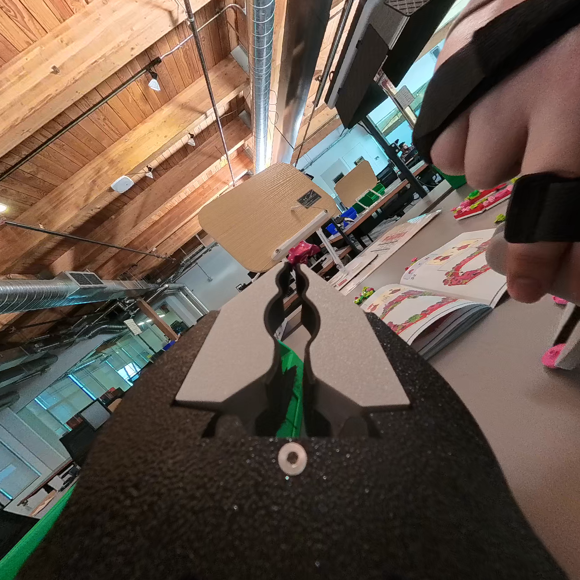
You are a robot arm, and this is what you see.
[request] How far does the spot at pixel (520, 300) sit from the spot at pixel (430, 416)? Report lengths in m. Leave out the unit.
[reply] 0.097
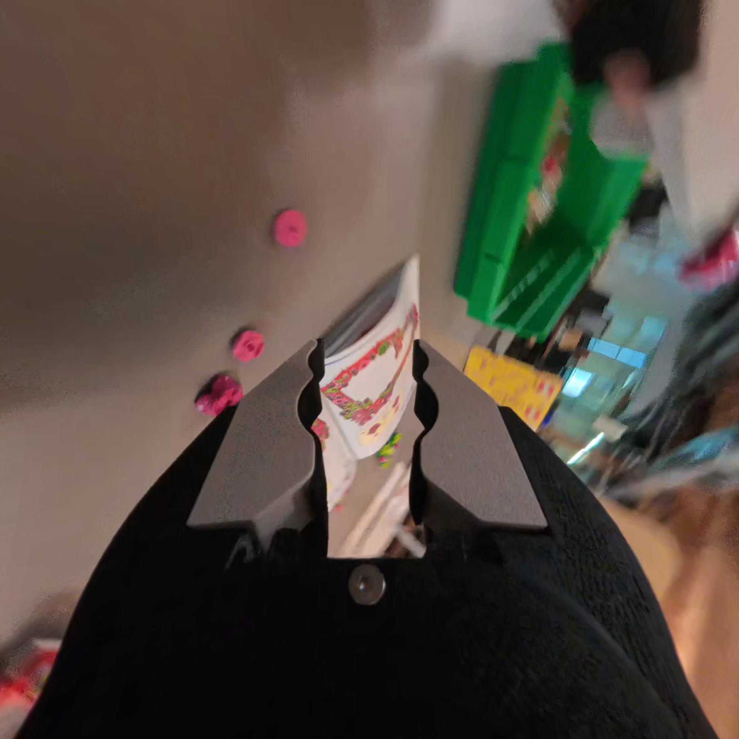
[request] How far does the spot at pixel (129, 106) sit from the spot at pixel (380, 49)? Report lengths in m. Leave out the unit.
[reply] 0.115
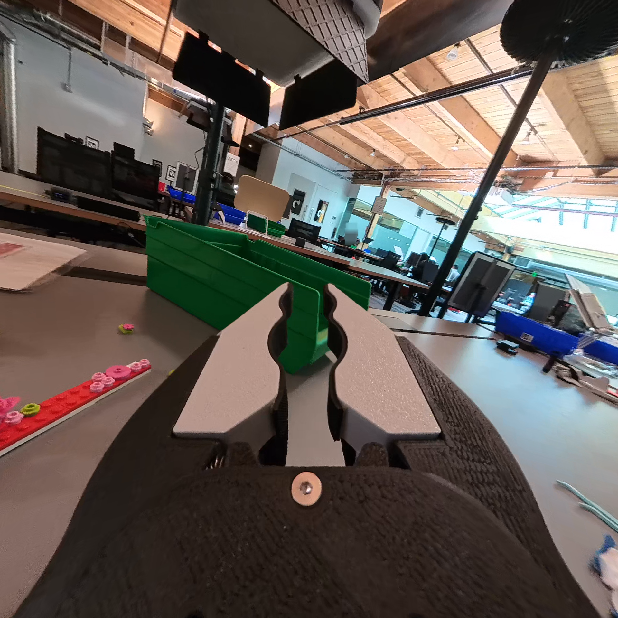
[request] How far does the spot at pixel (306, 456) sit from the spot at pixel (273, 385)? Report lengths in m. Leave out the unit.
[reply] 0.148
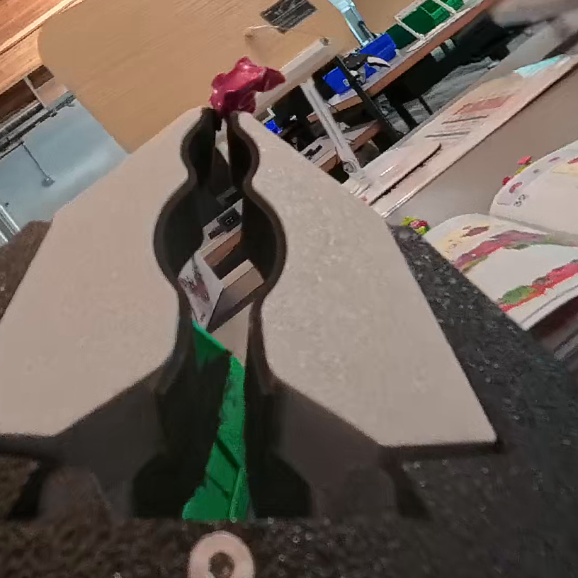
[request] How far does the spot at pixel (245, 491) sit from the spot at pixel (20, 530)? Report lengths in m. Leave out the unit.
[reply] 0.231
